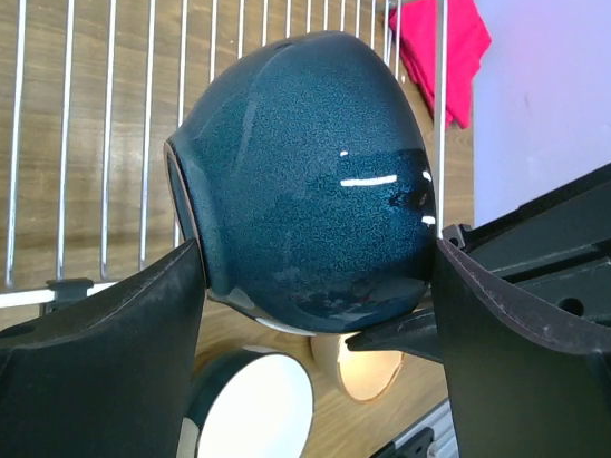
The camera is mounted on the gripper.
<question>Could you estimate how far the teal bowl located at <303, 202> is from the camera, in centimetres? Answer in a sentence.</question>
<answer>The teal bowl located at <303, 202> is at a depth of 12.7cm.</answer>
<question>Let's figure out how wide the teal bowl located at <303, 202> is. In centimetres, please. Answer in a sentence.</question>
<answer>Width-wise, the teal bowl located at <303, 202> comes in at 8.3cm.</answer>
